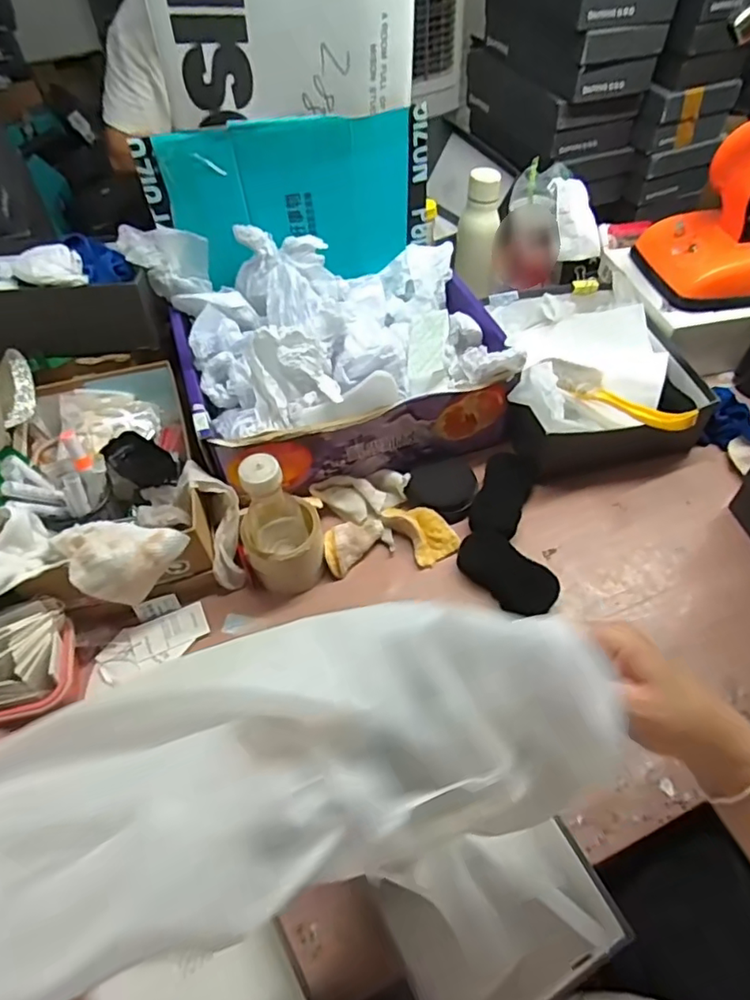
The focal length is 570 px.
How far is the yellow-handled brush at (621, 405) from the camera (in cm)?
73.8
